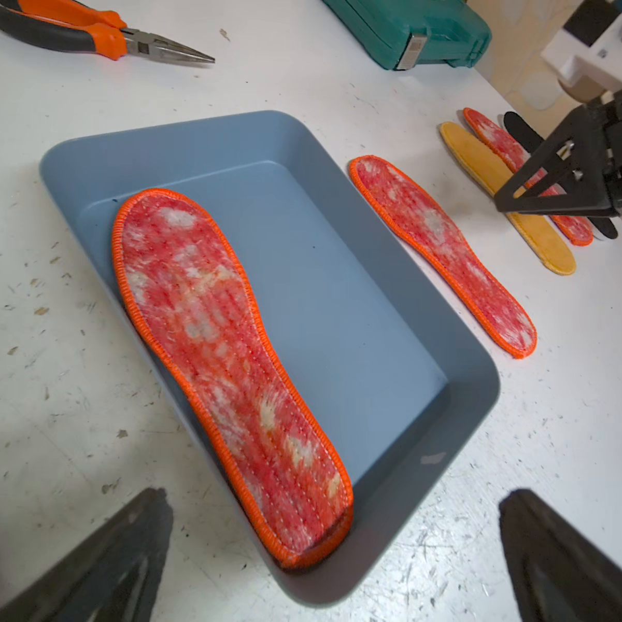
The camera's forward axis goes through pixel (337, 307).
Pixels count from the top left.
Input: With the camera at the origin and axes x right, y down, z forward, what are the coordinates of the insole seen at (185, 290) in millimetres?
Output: (-95, -11, 216)
